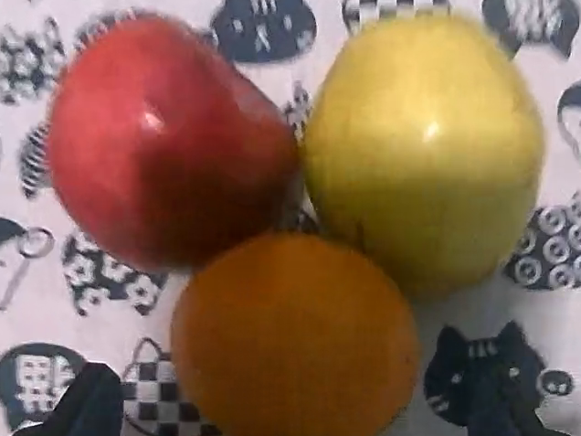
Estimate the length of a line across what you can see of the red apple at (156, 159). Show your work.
Physical span ~ 5.7 cm
Edges: (87, 235), (238, 70)
Apparent span = sqrt((238 - 87)**2 + (235 - 70)**2) = 224 px
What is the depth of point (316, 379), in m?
0.121
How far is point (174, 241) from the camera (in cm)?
13.9
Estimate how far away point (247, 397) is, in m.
0.125
